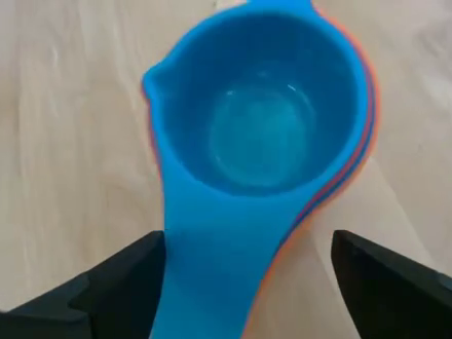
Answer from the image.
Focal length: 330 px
For the TCP to aim directly at the light blue cup, the required in-plane correction is 1 centimetre right and 5 centimetres up.
Along the gripper's pointing direction, the light blue cup lies ahead of the fingertips by 4 centimetres.
